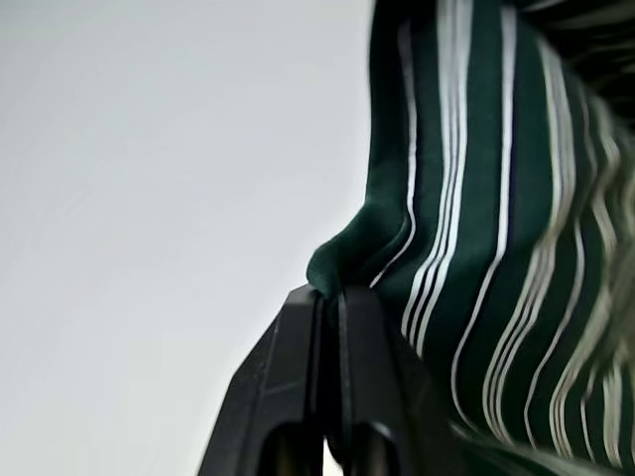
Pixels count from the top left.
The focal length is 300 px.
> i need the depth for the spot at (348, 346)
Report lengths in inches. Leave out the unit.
2.5
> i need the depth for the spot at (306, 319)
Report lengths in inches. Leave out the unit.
2.8
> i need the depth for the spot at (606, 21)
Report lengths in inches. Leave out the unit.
4.6
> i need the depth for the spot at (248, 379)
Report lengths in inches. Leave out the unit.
2.4
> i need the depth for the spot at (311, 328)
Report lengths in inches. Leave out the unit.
2.7
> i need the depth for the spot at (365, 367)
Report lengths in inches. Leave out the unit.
2.3
